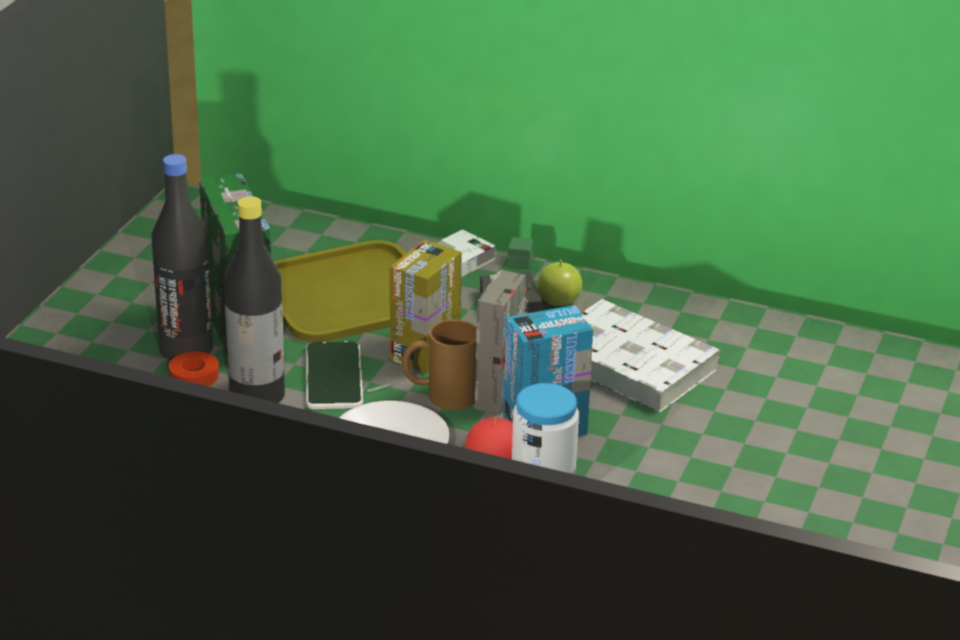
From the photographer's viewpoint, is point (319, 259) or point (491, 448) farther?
point (319, 259)

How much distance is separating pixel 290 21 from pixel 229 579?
1.41 meters

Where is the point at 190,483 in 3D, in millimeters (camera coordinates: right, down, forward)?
(-290, 164, 2166)

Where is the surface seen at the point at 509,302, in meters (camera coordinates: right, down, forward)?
(0.039, -0.023, 2.869)

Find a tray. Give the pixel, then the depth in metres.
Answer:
[338, 290], 3.201 metres

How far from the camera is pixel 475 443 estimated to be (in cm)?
278.8

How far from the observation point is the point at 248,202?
281.2 cm

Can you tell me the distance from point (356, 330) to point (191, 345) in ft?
0.79

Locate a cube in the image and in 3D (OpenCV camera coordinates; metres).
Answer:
(520, 252), at (0.061, -0.102, 3.260)

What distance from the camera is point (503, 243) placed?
3475mm

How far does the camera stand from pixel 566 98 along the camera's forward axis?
330.0 centimetres

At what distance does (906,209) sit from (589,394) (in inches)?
24.93

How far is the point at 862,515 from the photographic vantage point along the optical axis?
2.77 m

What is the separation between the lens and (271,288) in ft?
9.36

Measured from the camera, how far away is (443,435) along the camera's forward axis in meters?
2.86

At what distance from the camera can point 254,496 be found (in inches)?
84.39

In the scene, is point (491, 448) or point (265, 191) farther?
point (265, 191)

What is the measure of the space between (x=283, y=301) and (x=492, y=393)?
41.1cm

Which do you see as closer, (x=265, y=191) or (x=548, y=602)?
(x=548, y=602)
